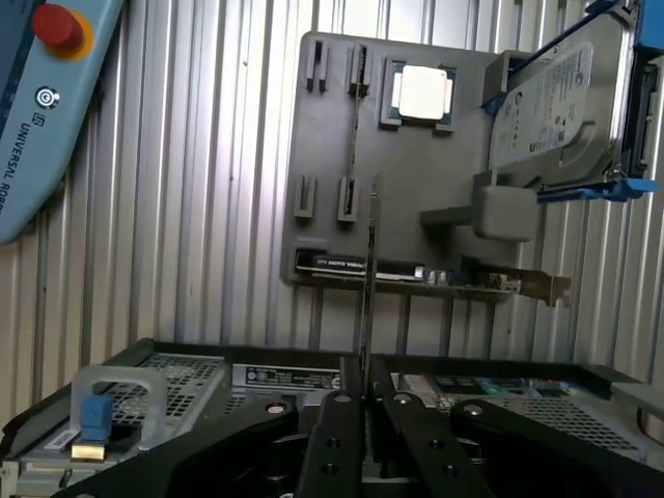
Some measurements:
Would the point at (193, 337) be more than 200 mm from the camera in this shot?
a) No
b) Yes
b) Yes
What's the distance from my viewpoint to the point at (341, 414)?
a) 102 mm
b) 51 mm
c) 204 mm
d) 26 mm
a) 102 mm
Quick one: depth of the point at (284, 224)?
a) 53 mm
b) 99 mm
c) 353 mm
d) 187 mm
c) 353 mm
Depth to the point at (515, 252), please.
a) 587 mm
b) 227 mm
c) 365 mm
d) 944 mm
c) 365 mm
